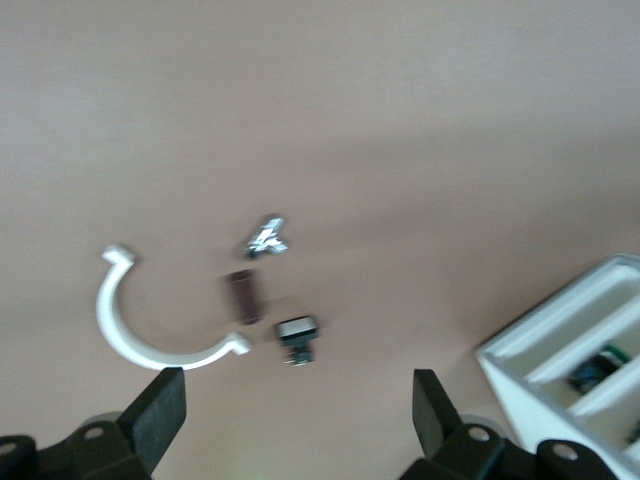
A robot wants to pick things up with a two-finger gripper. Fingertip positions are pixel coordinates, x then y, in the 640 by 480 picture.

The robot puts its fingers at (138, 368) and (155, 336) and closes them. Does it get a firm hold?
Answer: Yes

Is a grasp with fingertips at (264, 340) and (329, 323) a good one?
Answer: Yes

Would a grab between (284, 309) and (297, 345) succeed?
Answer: No

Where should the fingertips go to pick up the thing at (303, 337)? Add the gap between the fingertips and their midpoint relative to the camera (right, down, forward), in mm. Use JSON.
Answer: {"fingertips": [[271, 323], [321, 329]], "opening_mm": 67, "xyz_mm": [-34, 107, 503]}

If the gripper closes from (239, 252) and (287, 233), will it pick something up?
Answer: Yes

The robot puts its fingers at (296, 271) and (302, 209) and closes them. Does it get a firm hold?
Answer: No

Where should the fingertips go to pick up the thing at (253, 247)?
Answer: [[250, 225], [287, 254]]

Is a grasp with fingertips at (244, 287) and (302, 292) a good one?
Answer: No

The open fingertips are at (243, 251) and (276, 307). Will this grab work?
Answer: No

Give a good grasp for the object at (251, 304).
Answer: [[225, 299], [264, 290]]

